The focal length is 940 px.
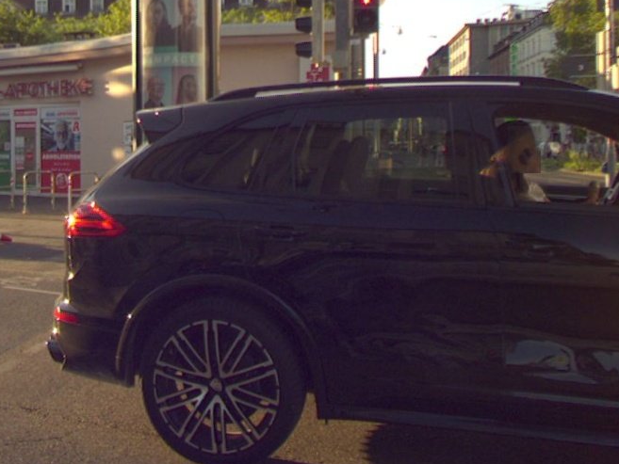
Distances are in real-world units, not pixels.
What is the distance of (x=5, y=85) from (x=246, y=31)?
828 cm

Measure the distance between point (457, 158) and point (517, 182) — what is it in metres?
0.30

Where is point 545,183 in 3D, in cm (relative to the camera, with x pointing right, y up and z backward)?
(122, 27, -549)

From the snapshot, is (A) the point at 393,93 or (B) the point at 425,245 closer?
(B) the point at 425,245

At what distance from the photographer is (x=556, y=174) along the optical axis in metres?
5.25

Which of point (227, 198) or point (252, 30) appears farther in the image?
point (252, 30)

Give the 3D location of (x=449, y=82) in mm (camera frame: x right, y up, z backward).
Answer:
(591, 639, -4313)

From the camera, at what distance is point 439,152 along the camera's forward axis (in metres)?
4.38

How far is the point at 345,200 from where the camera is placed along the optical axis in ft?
13.5

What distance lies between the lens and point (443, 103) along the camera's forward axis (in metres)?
4.19

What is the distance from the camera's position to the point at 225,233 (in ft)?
13.5

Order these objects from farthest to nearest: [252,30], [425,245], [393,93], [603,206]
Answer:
[252,30]
[603,206]
[393,93]
[425,245]

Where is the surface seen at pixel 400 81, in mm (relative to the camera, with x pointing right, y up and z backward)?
(378, 632, -4208)

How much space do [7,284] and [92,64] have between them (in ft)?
47.5

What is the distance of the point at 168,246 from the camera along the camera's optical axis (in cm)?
421

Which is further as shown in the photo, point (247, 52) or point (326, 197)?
point (247, 52)

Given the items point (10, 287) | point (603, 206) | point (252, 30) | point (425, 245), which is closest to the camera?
point (425, 245)

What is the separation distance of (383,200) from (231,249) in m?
0.66

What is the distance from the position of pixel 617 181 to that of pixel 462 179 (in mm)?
1168

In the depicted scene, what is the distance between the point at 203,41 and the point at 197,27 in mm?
251

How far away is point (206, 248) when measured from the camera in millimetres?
4119

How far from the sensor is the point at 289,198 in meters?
4.12

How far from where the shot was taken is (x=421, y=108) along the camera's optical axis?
4203mm
